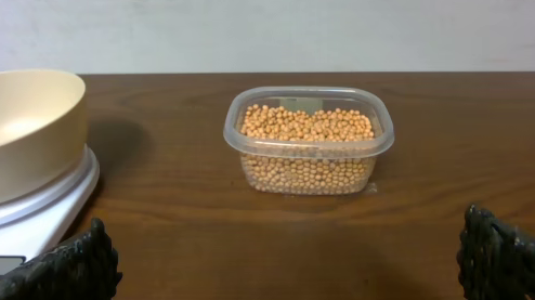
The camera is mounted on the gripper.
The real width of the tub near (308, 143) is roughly 15.0 cm.
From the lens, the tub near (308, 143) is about 30.2 cm away.
